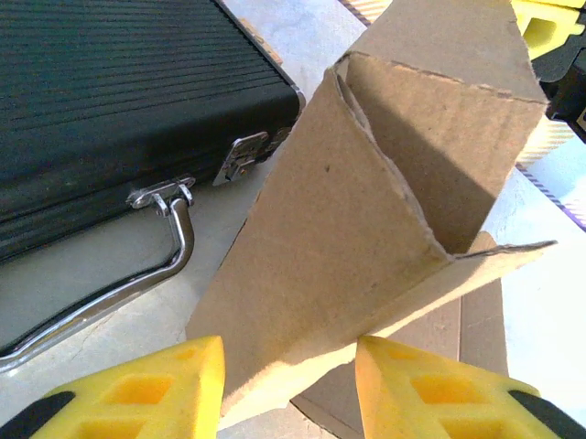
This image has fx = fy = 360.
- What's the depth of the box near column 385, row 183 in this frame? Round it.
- 0.07 meters.
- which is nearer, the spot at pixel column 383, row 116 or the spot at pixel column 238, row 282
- The spot at pixel column 383, row 116.
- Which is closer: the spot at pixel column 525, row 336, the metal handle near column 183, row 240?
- The metal handle near column 183, row 240.
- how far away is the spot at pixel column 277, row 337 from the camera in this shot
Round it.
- 0.10 meters.
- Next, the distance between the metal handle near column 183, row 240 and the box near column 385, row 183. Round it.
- 0.14 meters.
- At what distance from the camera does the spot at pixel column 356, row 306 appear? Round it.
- 0.08 meters.
